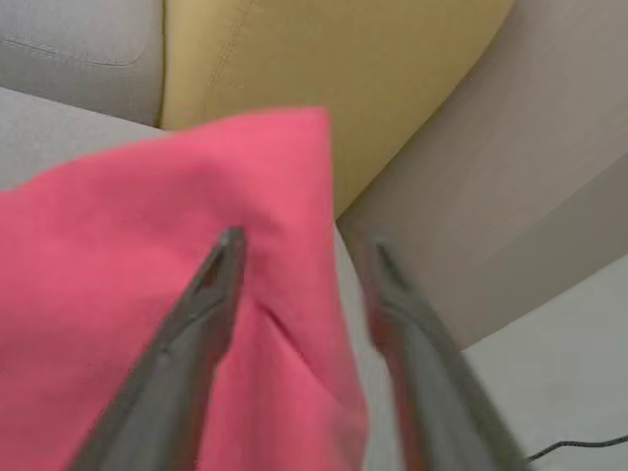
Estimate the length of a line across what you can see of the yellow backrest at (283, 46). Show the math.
Actual span ≈ 38.4 cm
Edges: (164, 46), (487, 46)
Span in the image = 487 - 164 = 323 px
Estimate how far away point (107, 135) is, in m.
0.330
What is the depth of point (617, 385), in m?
0.444
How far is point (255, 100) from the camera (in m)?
0.442
